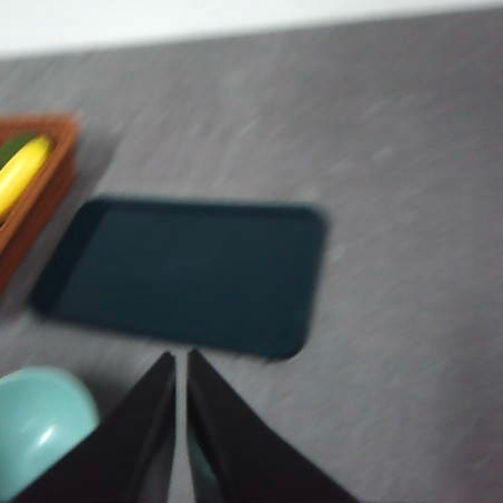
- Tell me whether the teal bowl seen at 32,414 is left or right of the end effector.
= left
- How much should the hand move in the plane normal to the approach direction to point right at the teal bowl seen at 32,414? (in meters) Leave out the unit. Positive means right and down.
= -0.112, 0.186
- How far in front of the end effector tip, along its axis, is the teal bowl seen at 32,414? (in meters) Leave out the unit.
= 0.207
